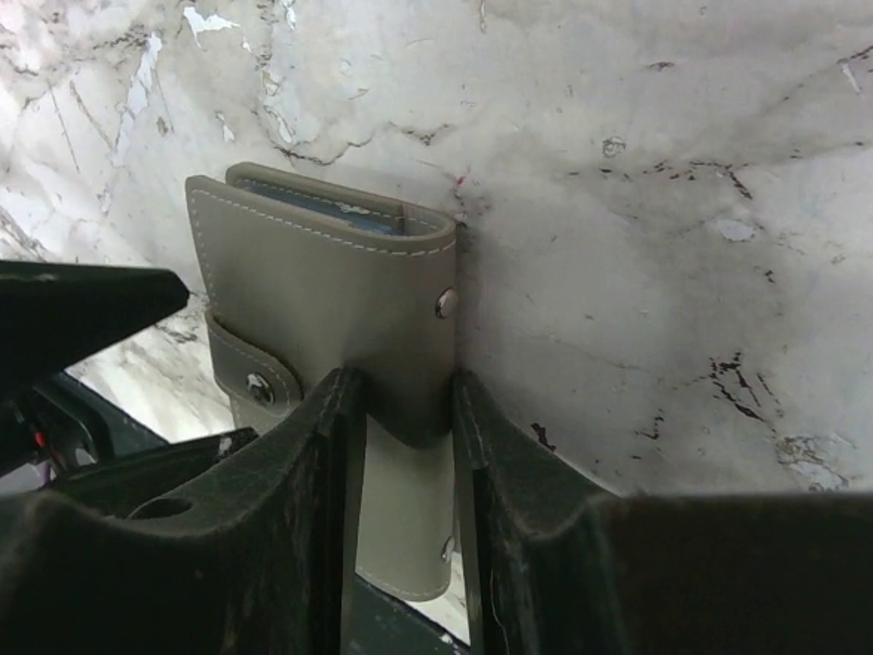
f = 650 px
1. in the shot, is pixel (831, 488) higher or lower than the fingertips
lower
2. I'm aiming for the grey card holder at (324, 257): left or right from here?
left
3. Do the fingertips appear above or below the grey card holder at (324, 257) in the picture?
below
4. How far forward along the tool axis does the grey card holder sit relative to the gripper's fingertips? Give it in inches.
0.5
